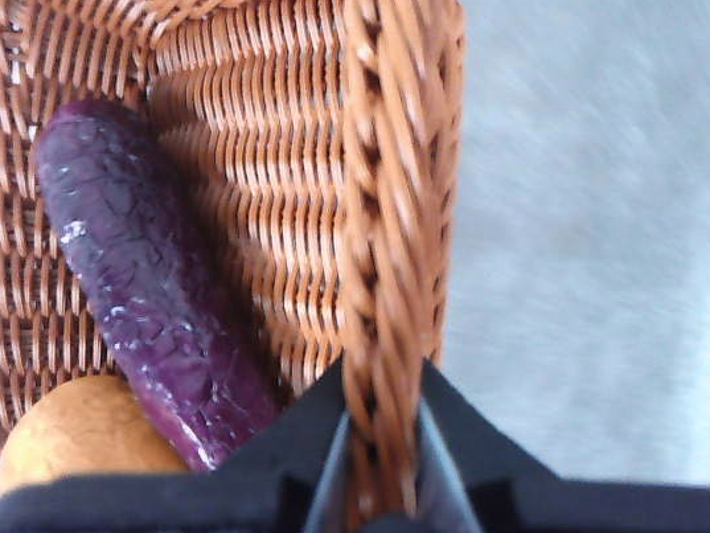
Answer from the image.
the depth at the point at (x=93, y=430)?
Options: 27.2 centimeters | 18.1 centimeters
18.1 centimeters
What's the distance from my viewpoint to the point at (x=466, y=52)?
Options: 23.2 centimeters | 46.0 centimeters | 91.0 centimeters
23.2 centimeters
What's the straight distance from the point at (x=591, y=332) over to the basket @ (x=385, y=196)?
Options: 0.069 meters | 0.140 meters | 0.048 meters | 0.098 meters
0.140 meters
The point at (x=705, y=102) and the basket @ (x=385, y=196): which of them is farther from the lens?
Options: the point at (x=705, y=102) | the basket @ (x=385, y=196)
the point at (x=705, y=102)
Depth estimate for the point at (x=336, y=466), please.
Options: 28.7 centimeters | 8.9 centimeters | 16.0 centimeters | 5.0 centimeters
8.9 centimeters
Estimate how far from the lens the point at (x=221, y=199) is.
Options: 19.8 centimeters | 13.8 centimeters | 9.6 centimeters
19.8 centimeters
